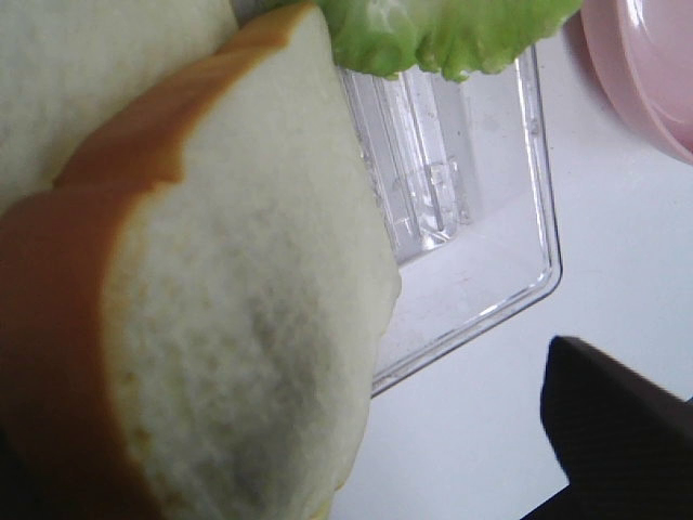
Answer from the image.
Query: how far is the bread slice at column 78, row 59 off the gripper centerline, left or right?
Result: Estimate: 1.8 inches to the left.
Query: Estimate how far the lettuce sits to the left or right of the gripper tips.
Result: Looks like 1.4 inches to the right.
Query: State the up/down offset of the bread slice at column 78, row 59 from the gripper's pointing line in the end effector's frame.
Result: 2.7 inches up.
